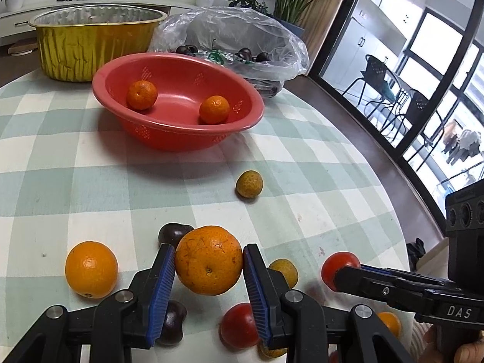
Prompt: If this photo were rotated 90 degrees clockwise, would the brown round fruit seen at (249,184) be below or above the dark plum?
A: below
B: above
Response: A

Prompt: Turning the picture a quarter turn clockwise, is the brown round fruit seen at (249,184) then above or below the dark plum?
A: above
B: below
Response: B

